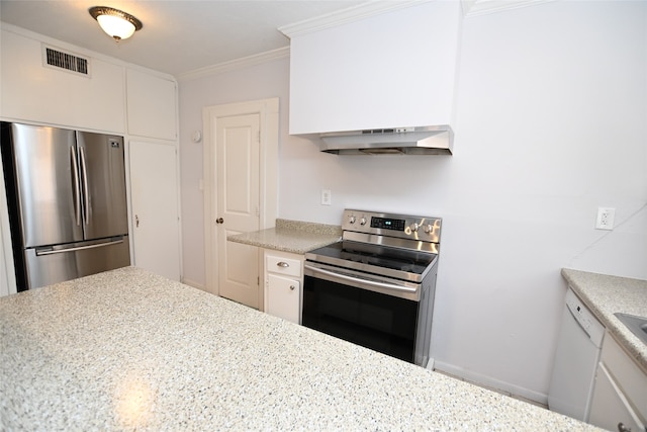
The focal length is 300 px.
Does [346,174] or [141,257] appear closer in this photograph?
[346,174]

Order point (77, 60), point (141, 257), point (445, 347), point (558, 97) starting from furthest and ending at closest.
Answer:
point (141, 257) → point (77, 60) → point (445, 347) → point (558, 97)

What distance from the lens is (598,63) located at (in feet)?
5.30

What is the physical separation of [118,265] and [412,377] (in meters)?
3.14

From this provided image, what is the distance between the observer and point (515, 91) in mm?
1798

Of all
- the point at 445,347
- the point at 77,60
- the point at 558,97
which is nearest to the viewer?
the point at 558,97

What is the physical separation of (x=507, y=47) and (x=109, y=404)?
238 cm

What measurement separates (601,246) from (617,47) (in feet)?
3.49

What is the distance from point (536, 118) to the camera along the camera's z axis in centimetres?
176

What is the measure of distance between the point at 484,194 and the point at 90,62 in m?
3.43

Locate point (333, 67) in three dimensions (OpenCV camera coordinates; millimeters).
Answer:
(63, -967, 1950)

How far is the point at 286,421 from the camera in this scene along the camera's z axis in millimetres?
568

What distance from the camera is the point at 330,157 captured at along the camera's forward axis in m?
2.47

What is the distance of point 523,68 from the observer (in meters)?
1.77

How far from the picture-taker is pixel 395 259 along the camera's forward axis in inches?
74.6

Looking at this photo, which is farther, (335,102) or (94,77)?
(94,77)

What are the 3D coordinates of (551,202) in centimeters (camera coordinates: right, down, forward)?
(135, -8, 177)

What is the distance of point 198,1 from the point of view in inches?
73.4

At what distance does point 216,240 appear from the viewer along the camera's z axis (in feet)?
10.8

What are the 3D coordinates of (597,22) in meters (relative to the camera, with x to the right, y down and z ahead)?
(1.47, -1.03, 1.60)

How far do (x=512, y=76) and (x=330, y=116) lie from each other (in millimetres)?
1119

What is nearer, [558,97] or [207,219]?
[558,97]

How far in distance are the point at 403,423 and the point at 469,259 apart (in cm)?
167
